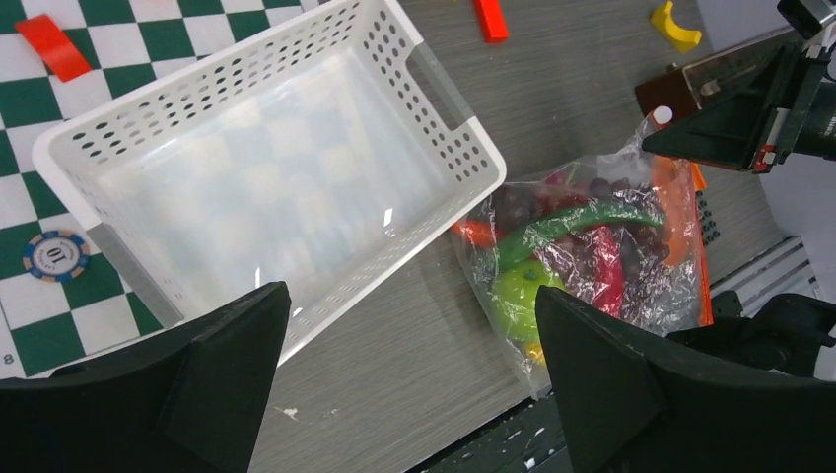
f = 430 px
> Would shoving the poker chip at pixel 56,253 rightward bring it closer to the middle of the picture?
Yes.
> If a tag for the gripper must sit beside it facing the red block at pixel 47,39, should it go on the gripper's right or left side?
Left.
> Which image direction, left or right, takes a centred tool toward the red block at pixel 47,39?
Left.
